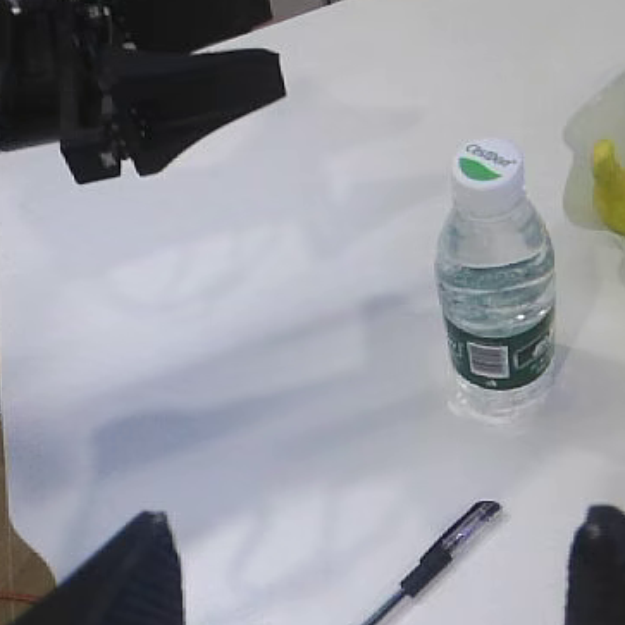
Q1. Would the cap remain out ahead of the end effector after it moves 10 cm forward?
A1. yes

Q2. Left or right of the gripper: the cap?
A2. right

